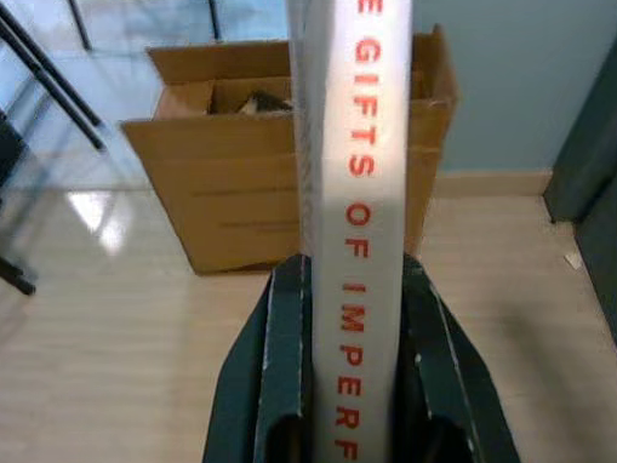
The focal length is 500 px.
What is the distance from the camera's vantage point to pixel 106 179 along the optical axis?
109.8 centimetres

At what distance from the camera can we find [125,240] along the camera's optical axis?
3.271ft

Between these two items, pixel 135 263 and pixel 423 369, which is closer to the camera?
pixel 423 369

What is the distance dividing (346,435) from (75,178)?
1.173m

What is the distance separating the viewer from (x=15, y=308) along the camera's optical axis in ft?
3.041

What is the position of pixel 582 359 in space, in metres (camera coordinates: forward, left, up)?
(0.808, -0.446, -0.208)

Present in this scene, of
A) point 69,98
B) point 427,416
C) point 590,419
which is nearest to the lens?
point 427,416

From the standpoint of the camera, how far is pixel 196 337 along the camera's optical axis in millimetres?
864

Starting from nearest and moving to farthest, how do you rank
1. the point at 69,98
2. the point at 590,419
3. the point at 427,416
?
1. the point at 427,416
2. the point at 590,419
3. the point at 69,98

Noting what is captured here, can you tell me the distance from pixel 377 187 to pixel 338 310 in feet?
0.056

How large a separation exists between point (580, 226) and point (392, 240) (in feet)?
3.235

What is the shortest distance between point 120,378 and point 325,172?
874mm

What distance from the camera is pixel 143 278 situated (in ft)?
3.089

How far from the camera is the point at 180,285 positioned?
926 millimetres

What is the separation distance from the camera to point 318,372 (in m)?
0.068

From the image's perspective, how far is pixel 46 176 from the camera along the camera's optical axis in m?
1.116

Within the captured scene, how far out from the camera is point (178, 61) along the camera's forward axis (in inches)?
28.93

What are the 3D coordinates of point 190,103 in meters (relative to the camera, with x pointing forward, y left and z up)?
(0.756, 0.182, 0.197)

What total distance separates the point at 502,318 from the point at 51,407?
2.528 ft

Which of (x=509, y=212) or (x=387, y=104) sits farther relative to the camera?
(x=509, y=212)

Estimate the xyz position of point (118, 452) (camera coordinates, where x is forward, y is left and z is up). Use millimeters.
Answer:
(779, 297, -345)

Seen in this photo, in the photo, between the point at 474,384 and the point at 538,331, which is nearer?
the point at 474,384

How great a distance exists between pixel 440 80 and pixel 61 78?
794 millimetres
